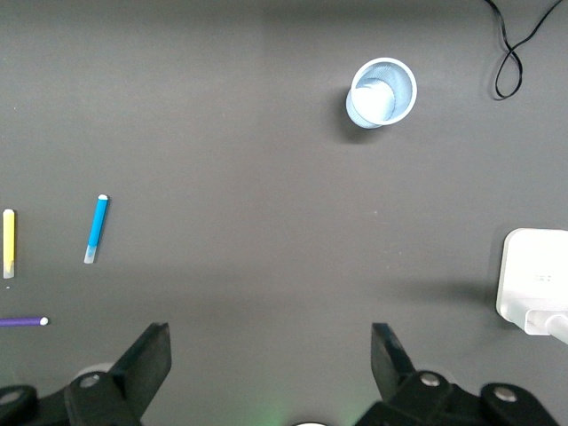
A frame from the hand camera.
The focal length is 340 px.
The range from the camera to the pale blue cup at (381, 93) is 21.4 inches.
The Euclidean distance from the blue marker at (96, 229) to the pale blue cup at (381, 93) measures 21.6 inches.
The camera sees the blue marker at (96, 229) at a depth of 24.4 inches.
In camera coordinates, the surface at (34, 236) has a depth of 25.2 inches.
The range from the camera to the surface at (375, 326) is 5.8 inches.
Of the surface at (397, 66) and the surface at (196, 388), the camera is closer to the surface at (397, 66).
